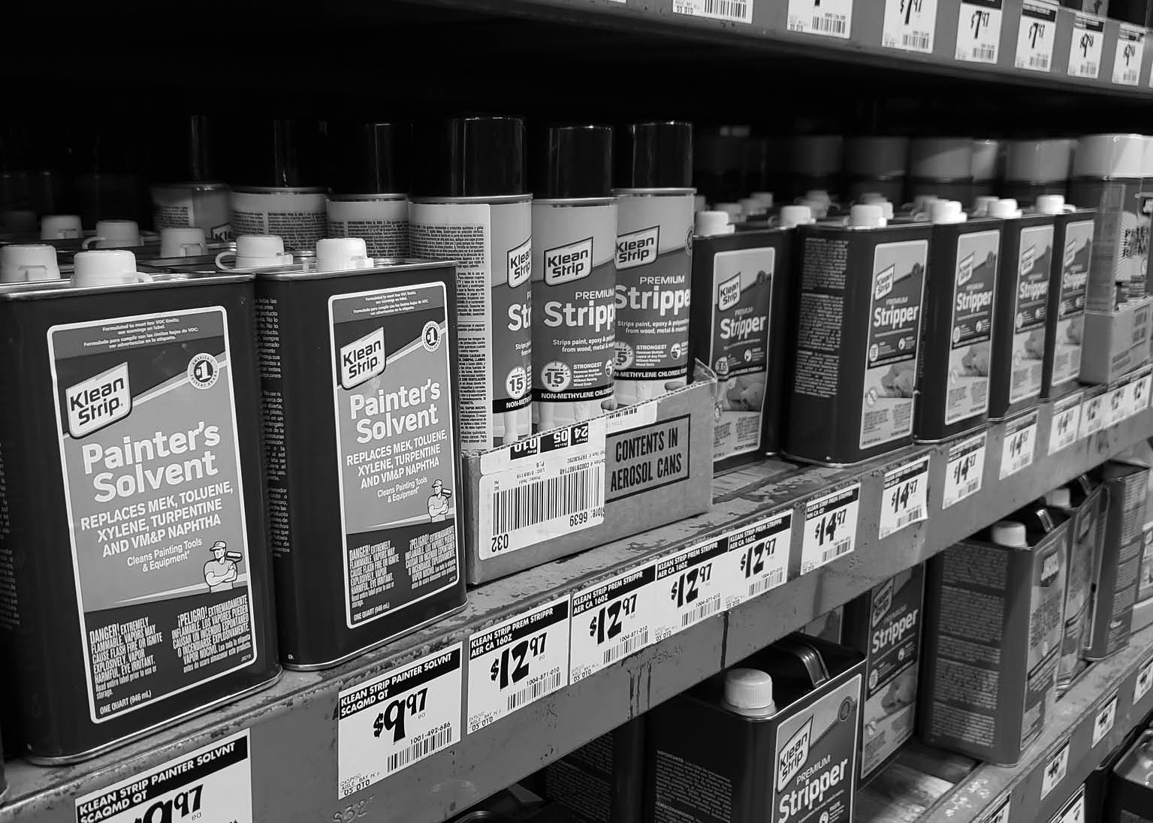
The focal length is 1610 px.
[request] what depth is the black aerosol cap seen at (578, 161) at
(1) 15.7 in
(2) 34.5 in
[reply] (2) 34.5 in
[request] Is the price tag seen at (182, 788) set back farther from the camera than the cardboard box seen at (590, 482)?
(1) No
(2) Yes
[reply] (1) No
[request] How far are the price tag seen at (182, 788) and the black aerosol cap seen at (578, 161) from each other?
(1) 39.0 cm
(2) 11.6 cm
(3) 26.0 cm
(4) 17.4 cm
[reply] (1) 39.0 cm
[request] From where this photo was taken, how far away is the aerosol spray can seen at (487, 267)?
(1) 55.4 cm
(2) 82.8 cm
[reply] (2) 82.8 cm
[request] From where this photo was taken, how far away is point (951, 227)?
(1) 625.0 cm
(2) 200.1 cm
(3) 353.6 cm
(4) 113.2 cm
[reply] (4) 113.2 cm
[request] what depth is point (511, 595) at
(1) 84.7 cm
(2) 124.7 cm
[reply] (1) 84.7 cm
